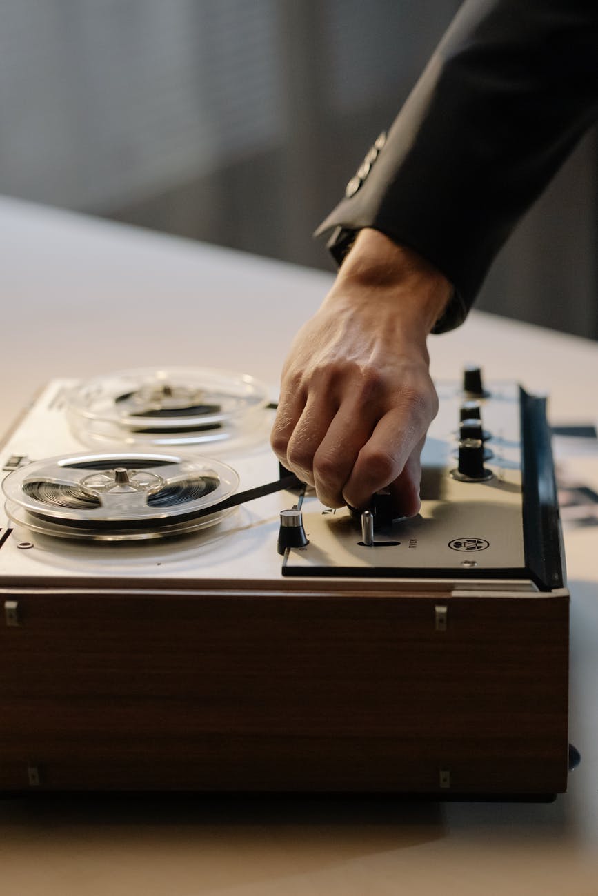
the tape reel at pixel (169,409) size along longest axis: 135 mm
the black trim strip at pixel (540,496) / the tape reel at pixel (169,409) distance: 291 mm
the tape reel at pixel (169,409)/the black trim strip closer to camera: The black trim strip
